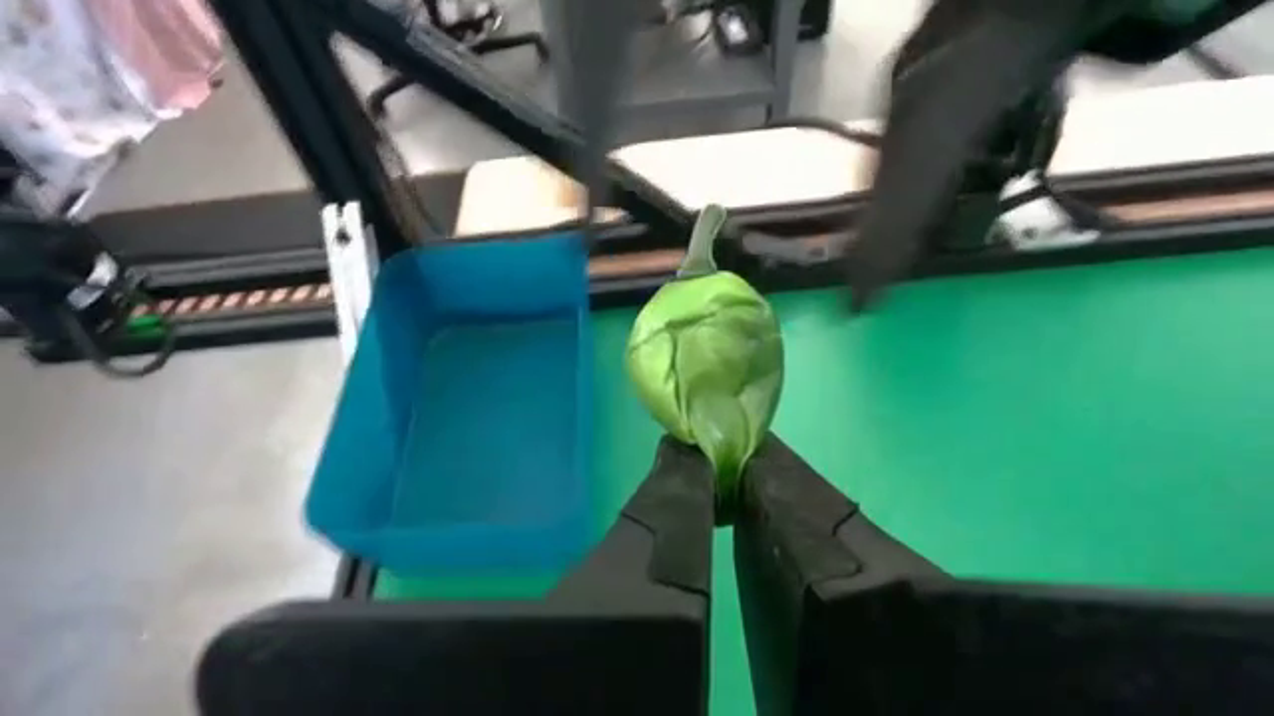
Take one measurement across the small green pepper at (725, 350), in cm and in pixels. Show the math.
Real size ≈ 2.5 cm
Opposite edges: (637, 393), (779, 325)
Size in pixels = √((779 - 637)² + (393 - 325)²) = 157 px
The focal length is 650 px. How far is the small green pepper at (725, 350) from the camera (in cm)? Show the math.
Distance = focal length × real size / size in pixels = 650 × 2.5 / 157 = 10.4 cm
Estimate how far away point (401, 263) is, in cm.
38.7
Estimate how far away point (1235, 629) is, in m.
0.034
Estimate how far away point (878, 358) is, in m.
0.394
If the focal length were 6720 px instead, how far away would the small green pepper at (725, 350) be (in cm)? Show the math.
Distance = focal length × real size / size in pixels = 6720 × 2.5 / 157 = 107.0 cm
